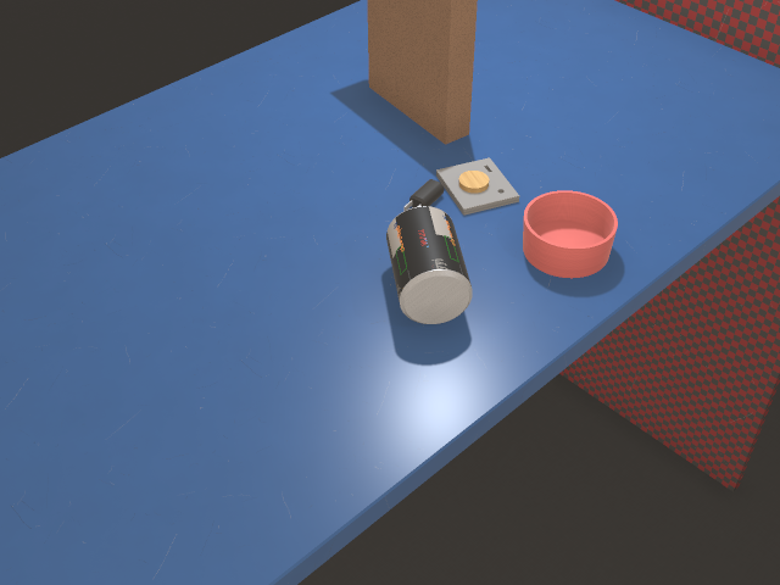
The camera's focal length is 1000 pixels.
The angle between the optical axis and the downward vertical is 47°.
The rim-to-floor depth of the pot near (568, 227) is 3.8 centimetres.
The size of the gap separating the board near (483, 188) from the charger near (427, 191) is 0.7 centimetres.
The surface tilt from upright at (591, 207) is 4°.
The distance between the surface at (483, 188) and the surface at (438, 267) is 22.5 centimetres.
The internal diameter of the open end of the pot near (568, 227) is 9.4 centimetres.
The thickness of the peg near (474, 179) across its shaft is 3.6 centimetres.
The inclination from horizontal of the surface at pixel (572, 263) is 86°.
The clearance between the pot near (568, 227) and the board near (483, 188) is 4.9 centimetres.
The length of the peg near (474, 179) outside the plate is 0.7 centimetres.
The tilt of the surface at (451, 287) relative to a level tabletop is 90°.
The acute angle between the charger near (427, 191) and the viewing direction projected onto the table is 35°.
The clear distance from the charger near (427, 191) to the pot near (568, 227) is 11.5 centimetres.
